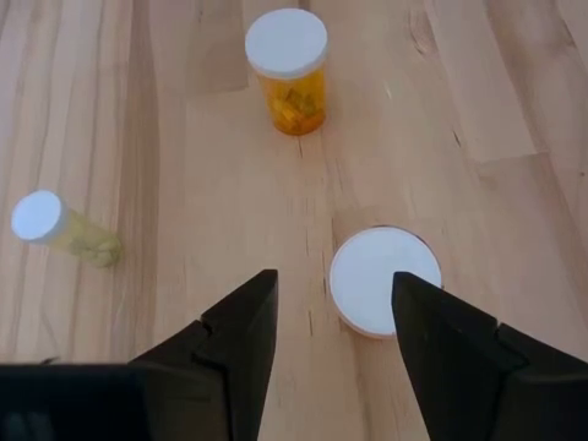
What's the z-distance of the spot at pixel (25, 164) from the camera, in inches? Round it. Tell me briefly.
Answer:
Roughly 11 inches from the viewpoint.
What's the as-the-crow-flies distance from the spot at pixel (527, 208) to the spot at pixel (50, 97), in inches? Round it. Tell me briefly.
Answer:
Straight line: 14 inches.
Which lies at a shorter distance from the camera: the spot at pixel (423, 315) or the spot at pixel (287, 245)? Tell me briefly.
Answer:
The spot at pixel (423, 315) is closer to the camera.
